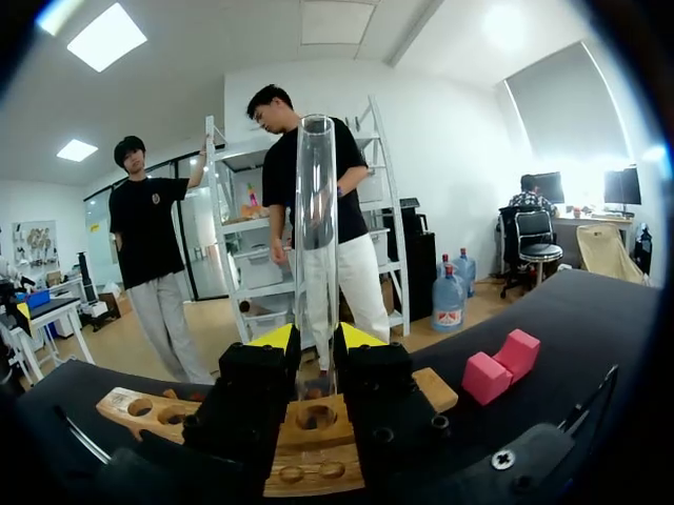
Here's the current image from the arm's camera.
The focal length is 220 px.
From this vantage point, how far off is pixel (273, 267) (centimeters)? It's about 132.4 centimeters away.
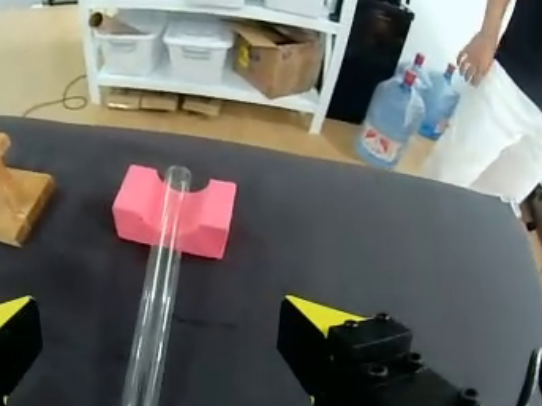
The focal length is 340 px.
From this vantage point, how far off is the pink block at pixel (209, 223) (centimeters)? It's about 21.1 centimeters away.
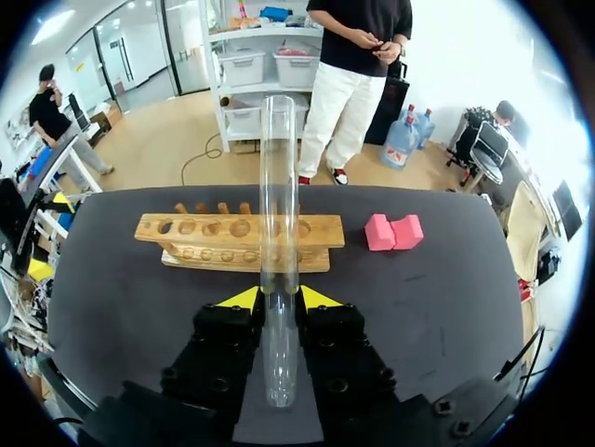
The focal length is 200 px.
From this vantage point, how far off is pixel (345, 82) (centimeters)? It's about 74.8 centimeters away.
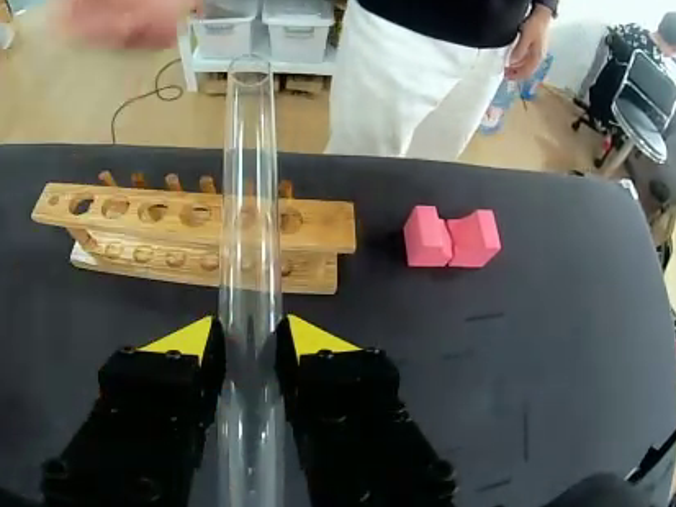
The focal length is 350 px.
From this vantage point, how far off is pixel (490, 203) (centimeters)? It's about 37.0 centimeters away.
